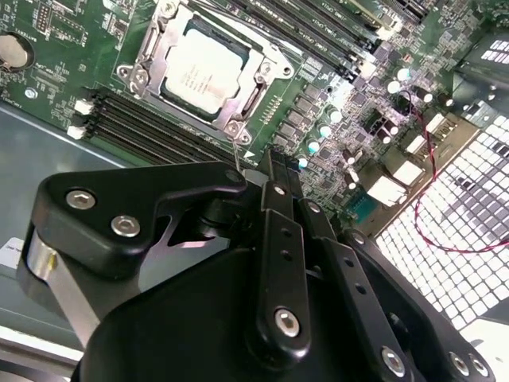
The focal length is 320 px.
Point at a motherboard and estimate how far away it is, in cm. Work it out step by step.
Pixel: (163, 81)
Edges: (26, 112), (453, 112)
Size in the image = 453 - 26 = 427 px
True size ≈ 30.3 cm
Distance = focal length × true size / size in the image = 320 × 30.3 / 427 = 22.7 cm
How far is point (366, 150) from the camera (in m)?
0.24
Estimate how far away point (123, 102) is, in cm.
22.0
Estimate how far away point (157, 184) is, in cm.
9.0
